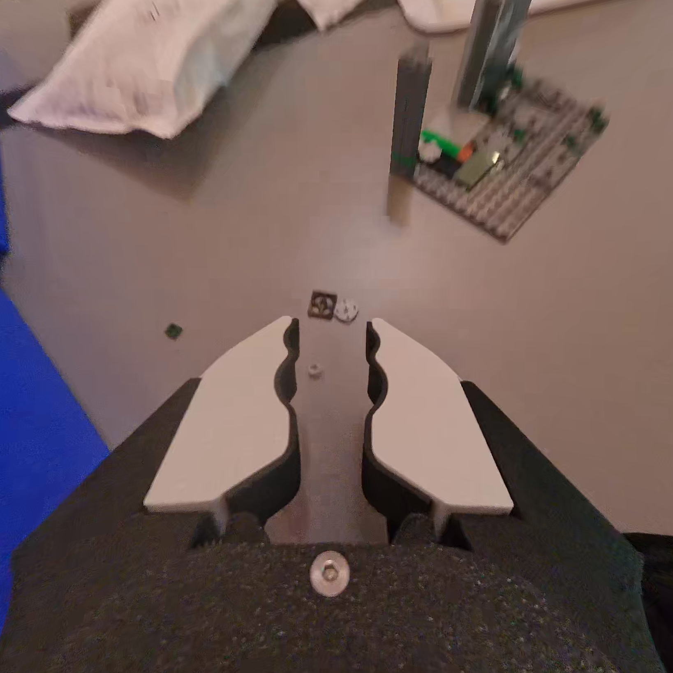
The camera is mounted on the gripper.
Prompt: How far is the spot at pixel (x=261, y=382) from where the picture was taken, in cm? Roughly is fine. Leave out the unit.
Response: 9

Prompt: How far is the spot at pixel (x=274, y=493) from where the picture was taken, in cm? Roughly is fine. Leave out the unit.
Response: 7

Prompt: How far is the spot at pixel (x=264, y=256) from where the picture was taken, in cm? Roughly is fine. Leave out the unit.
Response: 23

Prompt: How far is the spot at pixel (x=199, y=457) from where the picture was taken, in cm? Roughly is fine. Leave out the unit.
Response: 7

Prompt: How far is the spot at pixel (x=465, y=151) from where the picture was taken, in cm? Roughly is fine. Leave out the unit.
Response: 24

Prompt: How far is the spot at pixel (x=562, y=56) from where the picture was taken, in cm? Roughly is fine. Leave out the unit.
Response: 27

